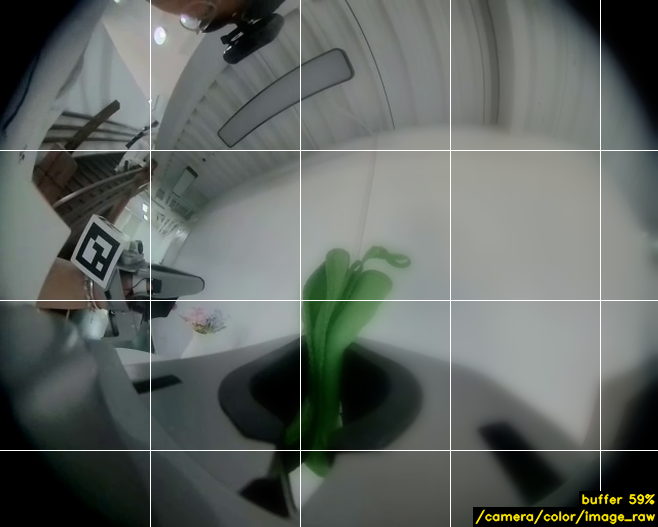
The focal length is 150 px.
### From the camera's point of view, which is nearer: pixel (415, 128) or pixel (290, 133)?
Pixel (415, 128) sits closer.

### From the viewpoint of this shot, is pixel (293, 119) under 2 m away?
yes

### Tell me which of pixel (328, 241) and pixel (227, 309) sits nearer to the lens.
pixel (328, 241)

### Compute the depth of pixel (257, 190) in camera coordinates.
Maybe 1.471 m.

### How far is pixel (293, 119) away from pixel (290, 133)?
Roughly 0.145 m in a straight line.

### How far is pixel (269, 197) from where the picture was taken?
1.238 m from the camera.

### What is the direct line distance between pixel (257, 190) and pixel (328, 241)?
1.240 m or so.

